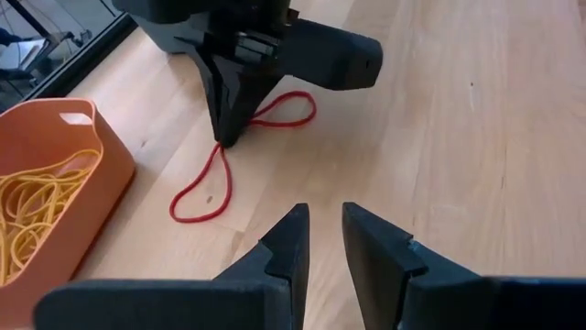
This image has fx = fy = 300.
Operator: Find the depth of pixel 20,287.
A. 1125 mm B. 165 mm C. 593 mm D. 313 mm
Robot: B.
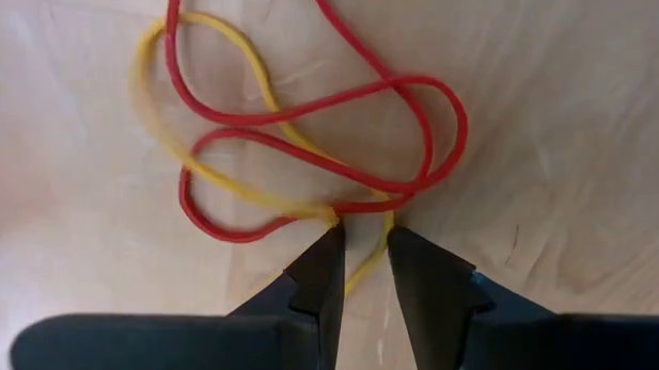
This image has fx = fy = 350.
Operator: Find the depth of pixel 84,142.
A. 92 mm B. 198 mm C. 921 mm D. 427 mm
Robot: A.
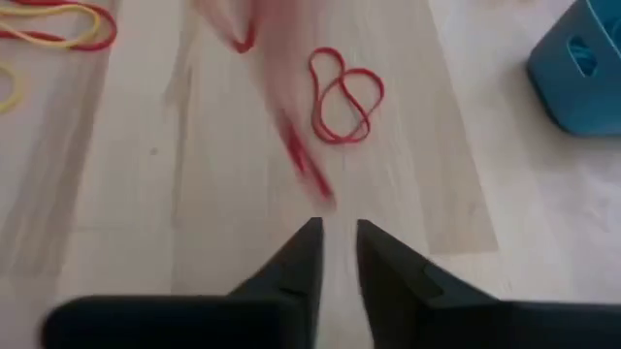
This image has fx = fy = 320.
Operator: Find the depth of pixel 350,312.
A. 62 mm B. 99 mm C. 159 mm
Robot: C.
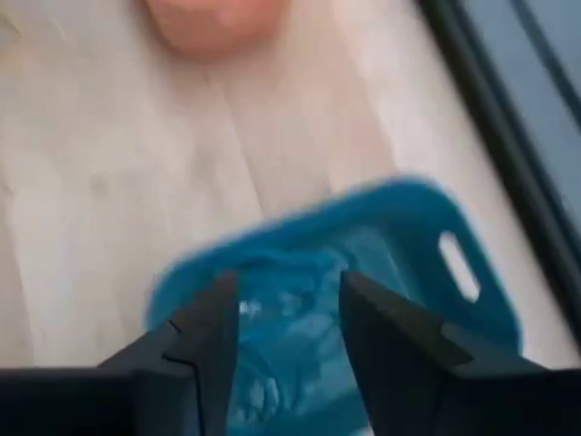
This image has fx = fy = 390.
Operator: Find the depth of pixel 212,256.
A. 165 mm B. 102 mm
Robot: A.
